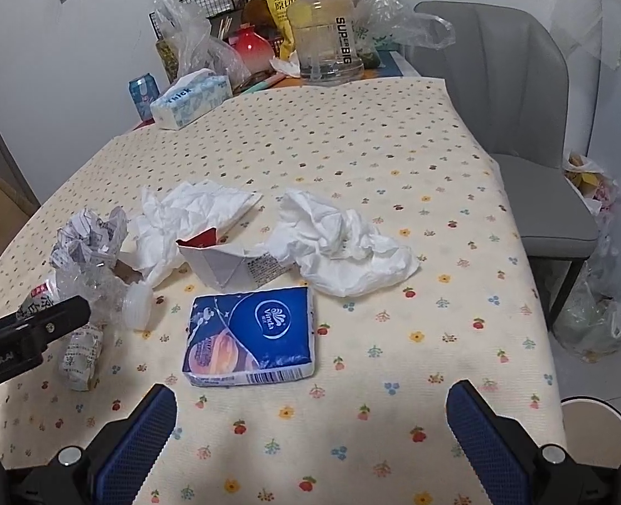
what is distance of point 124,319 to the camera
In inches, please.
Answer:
8.8in
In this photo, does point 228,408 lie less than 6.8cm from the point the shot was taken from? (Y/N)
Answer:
N
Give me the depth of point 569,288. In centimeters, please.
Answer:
71.4cm
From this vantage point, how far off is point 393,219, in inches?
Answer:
10.1in
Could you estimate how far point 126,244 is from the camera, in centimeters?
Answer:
30.5cm
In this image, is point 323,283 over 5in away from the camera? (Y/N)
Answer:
Y
